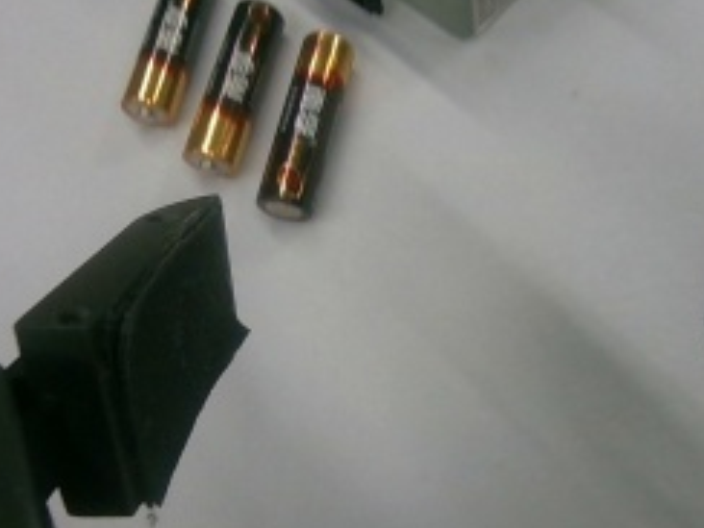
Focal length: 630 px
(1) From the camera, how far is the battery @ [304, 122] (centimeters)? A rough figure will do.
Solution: 16
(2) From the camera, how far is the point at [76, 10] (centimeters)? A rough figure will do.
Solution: 21
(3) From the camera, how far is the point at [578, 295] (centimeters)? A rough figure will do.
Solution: 14
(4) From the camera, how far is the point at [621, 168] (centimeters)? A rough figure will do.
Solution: 15
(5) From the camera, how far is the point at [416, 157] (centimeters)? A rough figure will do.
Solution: 16
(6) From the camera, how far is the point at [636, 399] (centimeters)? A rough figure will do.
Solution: 13
